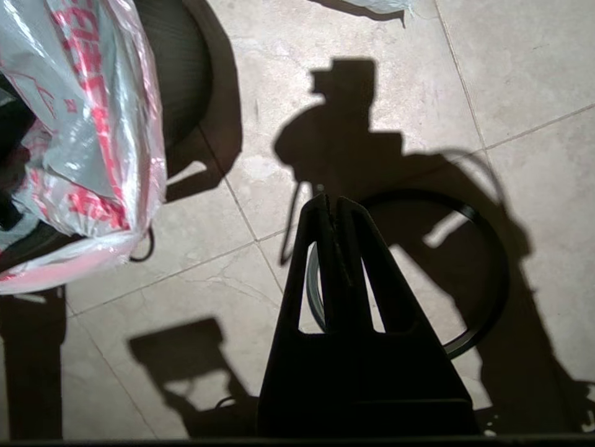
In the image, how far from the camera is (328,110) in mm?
474

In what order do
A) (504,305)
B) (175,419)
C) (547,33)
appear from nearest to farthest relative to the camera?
(547,33), (504,305), (175,419)

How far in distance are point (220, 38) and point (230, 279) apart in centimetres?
30.7

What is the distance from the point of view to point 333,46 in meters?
0.452

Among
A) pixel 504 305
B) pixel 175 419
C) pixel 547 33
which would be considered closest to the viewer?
pixel 547 33

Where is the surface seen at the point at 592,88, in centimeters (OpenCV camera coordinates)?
(32.9, -15.1, 43.9)

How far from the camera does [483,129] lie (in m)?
0.463

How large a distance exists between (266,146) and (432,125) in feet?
0.656

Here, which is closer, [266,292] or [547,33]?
[547,33]

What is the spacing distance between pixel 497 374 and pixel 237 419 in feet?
1.307

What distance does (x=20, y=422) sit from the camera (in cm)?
67.2

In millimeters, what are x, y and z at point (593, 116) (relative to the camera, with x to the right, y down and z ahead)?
(337, -122, 447)

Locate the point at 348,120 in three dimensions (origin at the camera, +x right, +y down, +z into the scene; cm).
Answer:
(5.9, -12.3, 47.6)

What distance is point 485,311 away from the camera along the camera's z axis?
0.531 m

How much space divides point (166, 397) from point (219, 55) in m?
0.512

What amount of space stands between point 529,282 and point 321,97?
0.357 m

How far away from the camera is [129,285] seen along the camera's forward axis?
22.61 inches

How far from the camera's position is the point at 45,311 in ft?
1.977

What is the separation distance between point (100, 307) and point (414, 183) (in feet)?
1.569

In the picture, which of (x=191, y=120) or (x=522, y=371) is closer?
(x=191, y=120)

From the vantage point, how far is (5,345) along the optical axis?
2.056 feet

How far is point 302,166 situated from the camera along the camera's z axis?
0.498 meters
